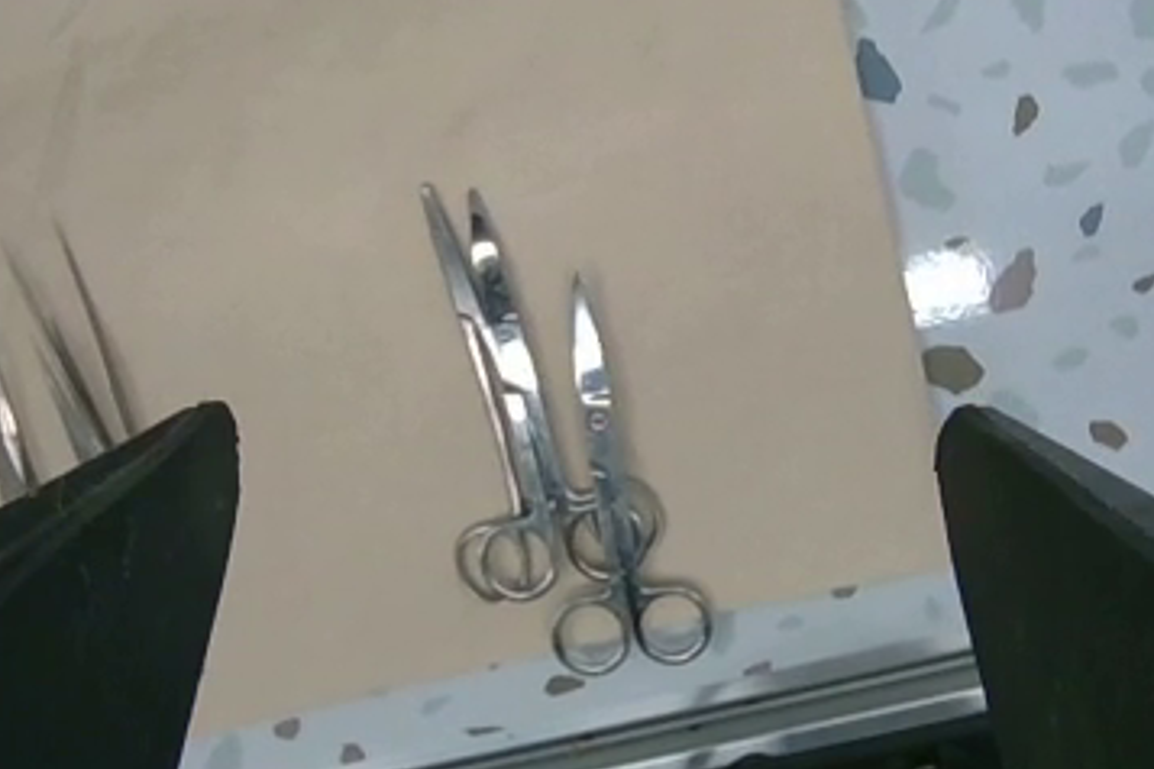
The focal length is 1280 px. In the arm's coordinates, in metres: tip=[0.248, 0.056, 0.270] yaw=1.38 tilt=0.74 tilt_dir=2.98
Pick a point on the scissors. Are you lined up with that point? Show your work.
Scissors: pixel (641, 612)
Going straight down, the gripper lands at: (616, 233)
Error right in the image: about 0.008 m
Error up in the image: about -0.128 m
Image right, in the arm's axes = (cos(yaw), sin(yaw)) = (cos(1.38), sin(1.38)) = (0.190, 0.982)
Image up, in the arm's axes = (-sin(yaw), cos(yaw)) = (-0.982, 0.190)
Move = error right * image right + error up * image up = 0.008 * (0.190, 0.982) + (-0.128) * (-0.982, 0.190) = (0.127, -0.016) m
New position = tip + move = (0.248, 0.056) + (0.127, -0.016) = (0.375, 0.040) m
Length of the move = sqrt(0.127^2 + (-0.016)^2) = 0.128 m
Lined up (within 0.02 m)? 0.128 >= 0.02, so no
